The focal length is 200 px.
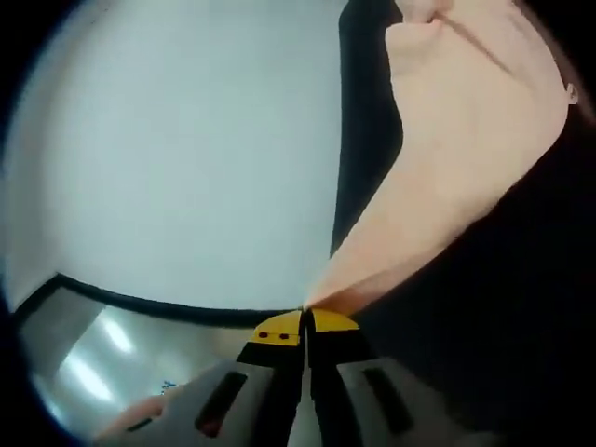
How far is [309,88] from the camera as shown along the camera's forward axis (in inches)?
21.75

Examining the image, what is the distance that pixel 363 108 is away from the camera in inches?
17.13

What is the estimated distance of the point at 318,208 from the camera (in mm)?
657

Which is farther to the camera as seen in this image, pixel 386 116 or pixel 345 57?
pixel 345 57

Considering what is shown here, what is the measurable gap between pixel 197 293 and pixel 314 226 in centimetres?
49.8

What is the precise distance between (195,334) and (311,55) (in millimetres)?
1073

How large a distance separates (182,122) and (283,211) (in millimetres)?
460

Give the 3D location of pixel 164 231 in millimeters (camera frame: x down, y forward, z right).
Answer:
(26, 550, -472)

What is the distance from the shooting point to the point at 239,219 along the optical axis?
60.5 cm

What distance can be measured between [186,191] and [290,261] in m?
0.422

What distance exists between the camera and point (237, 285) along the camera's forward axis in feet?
2.141

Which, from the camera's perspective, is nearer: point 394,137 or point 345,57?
point 394,137

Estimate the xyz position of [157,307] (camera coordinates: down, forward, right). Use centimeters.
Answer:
(33.4, 57.3, -57.9)

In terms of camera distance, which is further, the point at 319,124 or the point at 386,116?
the point at 319,124

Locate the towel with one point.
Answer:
(447, 150)

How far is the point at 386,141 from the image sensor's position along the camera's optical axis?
0.361 meters

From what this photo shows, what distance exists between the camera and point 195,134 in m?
0.507

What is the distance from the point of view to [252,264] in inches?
25.51
